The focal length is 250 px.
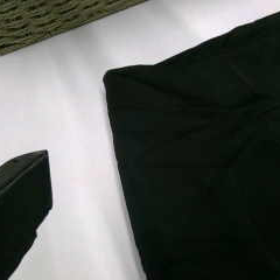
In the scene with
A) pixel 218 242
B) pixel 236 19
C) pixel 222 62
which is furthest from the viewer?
pixel 236 19

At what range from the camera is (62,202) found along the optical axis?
6.71 inches

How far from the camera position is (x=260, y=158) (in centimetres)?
15.4

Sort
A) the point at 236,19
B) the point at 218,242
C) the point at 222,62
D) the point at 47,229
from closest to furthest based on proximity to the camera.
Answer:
the point at 218,242, the point at 47,229, the point at 222,62, the point at 236,19

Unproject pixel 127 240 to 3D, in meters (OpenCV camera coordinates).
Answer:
(-0.007, 0.059, 0.150)

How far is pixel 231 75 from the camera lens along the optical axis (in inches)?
7.69

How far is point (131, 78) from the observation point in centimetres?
20.9

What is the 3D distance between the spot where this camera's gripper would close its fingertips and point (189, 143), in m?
0.06

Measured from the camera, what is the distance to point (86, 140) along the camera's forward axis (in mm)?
197

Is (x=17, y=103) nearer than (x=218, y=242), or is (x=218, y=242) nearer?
(x=218, y=242)

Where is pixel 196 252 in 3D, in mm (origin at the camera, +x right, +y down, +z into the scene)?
(29, 58, 130)

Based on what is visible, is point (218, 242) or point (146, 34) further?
point (146, 34)

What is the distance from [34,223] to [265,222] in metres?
0.12

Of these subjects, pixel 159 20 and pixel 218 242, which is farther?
pixel 159 20

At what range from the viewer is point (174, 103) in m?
0.19

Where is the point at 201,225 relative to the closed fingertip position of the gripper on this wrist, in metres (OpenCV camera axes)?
(0.021, 0.040, 0.025)

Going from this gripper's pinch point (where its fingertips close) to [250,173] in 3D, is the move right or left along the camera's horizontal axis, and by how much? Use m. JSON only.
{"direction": "right", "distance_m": 0.053}

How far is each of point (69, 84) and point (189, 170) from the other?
0.475 ft

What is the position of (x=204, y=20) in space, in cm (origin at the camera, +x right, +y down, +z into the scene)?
(6.9, -12.8, 26.8)

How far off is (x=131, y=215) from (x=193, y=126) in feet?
0.24

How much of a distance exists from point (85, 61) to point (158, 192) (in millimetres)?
164

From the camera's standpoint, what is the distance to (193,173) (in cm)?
15.6

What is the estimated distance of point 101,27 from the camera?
0.29 m

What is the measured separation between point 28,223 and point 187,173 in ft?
0.36

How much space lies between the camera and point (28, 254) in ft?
0.50

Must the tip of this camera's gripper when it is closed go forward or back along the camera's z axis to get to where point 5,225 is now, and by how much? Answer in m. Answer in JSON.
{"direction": "back", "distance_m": 0.056}

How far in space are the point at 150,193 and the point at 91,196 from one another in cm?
4.2
